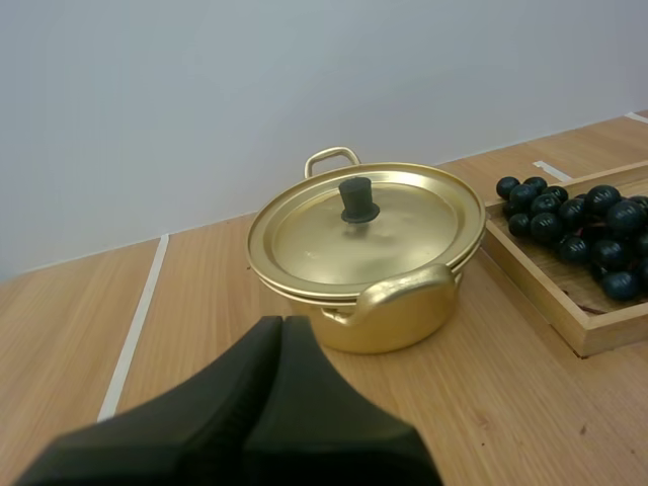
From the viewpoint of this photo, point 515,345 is 10.1in away.
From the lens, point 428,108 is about 18.1in away.
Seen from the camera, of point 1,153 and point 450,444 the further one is point 1,153.
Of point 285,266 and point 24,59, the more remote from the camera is point 24,59.
